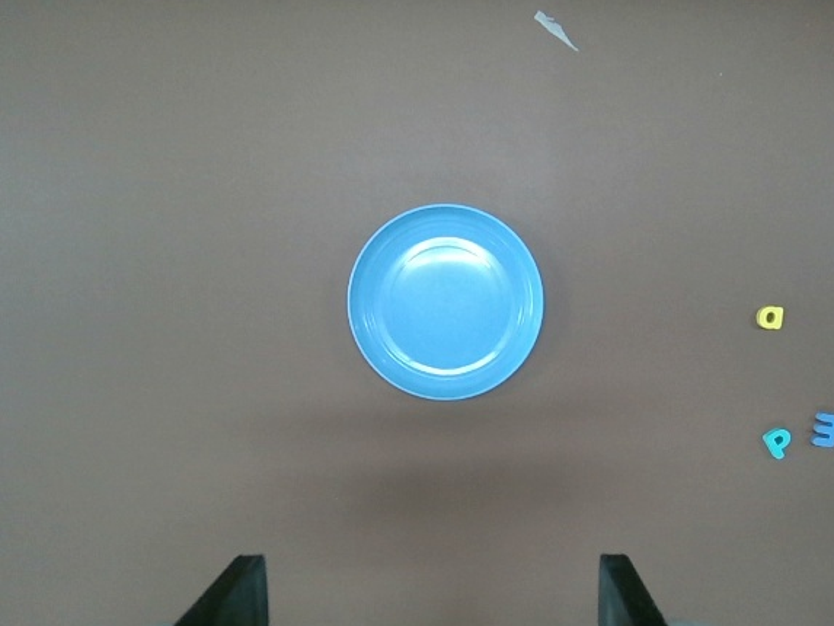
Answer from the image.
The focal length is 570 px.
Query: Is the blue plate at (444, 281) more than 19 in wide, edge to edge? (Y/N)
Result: N
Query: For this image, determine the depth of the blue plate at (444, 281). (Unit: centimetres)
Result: 58.2 cm
